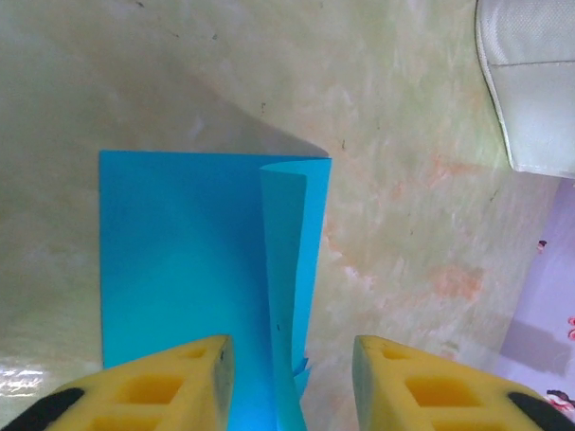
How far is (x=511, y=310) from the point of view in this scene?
2.029ft

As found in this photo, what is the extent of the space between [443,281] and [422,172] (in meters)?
0.13

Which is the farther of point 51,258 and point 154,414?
point 51,258

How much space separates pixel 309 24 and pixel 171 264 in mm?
101

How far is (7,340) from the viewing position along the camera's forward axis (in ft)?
0.30

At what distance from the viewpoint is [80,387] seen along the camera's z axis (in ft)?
0.21

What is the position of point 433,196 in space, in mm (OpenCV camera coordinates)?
(104, -13, 264)

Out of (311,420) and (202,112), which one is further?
(311,420)

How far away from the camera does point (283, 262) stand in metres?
0.15

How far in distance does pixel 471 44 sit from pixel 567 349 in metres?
0.62

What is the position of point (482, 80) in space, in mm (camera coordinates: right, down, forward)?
(149, -103, 280)

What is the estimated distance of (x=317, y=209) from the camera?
0.17 meters

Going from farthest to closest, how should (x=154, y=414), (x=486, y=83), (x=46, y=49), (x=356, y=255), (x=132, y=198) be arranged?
1. (x=486, y=83)
2. (x=356, y=255)
3. (x=132, y=198)
4. (x=46, y=49)
5. (x=154, y=414)

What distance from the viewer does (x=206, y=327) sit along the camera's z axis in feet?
0.44

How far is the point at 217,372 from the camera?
0.250 feet

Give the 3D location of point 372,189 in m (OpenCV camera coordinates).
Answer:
(0.046, -0.014, 0.202)

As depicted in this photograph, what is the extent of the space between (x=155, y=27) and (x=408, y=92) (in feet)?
0.49

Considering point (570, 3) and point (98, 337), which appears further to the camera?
point (570, 3)

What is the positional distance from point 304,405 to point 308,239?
0.10 m

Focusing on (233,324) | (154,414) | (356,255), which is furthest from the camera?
(356,255)

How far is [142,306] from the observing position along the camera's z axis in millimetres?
115

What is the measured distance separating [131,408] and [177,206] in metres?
0.07

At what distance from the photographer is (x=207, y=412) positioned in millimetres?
69
